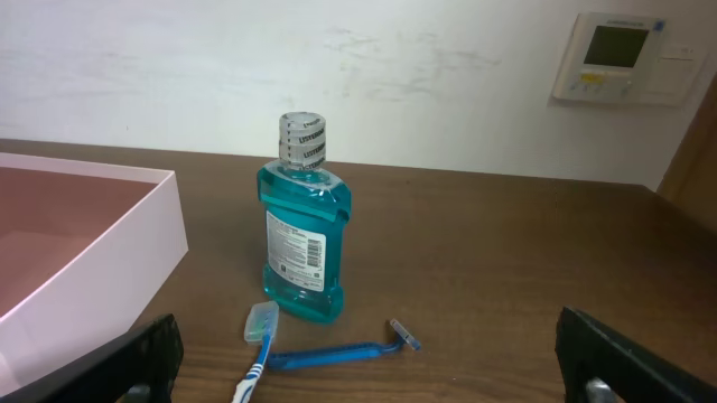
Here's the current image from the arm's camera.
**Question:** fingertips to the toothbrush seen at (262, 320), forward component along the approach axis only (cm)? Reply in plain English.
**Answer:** In the pointing direction, the distance still to close between the jaws and the toothbrush seen at (262, 320) is 16.0 cm.

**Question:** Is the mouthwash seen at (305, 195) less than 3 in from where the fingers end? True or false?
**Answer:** False.

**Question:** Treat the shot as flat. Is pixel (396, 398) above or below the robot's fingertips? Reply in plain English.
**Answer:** In the shot, pixel (396, 398) is below the robot's fingertips.

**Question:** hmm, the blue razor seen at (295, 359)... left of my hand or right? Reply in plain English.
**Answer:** Aligning the TCP with the blue razor seen at (295, 359) requires a shift to the left.

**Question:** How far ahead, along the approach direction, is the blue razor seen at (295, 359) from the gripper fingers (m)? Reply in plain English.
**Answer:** The remaining forward travel before the fingers are even with the blue razor seen at (295, 359) is 0.125 m.

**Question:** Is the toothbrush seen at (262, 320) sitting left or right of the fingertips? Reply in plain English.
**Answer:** Relative to the end effector, the toothbrush seen at (262, 320) falls on the left.

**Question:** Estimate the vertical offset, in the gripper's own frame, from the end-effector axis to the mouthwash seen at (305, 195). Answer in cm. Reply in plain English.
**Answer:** For the arm to point straight at the mouthwash seen at (305, 195), its up/down shift in the gripper's frame is 3.1 cm down.

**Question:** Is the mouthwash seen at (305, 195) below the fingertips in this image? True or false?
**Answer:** False.

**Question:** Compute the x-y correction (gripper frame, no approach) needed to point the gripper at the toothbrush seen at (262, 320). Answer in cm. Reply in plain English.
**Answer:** The in-plane displacement from the gripper axis to the toothbrush seen at (262, 320) amounts to 7.8 cm to the left and 14.5 cm down.

